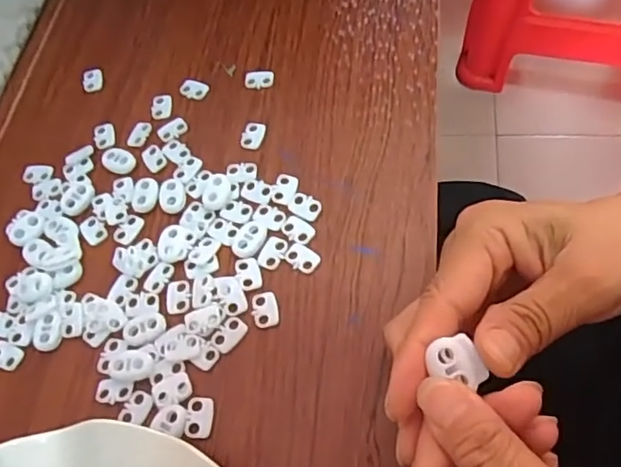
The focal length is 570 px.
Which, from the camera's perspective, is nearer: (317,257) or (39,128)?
(317,257)

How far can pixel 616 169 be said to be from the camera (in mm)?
896

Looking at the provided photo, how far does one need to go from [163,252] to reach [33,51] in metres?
0.219

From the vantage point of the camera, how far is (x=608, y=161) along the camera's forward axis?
90.0cm

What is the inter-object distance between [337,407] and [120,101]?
0.251 m

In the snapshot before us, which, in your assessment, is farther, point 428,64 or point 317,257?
point 428,64

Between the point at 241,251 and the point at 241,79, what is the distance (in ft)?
0.424

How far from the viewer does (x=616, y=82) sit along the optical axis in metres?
0.954

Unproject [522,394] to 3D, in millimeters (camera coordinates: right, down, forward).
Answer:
(72, 55, 194)

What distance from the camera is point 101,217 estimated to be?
34.0cm

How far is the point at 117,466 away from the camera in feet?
0.833

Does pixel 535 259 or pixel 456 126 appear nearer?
pixel 535 259

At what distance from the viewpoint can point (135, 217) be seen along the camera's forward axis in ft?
1.106

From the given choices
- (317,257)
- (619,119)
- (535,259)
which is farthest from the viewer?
(619,119)

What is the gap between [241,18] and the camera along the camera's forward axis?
0.409 meters

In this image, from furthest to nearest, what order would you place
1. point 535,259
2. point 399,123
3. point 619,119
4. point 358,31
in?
point 619,119 > point 358,31 > point 399,123 > point 535,259

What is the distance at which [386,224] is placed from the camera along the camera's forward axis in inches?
12.28

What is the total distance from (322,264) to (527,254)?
0.112 meters

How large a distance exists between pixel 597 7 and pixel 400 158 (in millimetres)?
1001

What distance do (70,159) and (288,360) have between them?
0.638 ft

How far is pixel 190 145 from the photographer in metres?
0.357

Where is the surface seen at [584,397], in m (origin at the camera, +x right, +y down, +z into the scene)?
(0.154, 0.092, 0.322)

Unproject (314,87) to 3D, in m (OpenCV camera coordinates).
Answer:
(0.002, -0.094, 0.370)
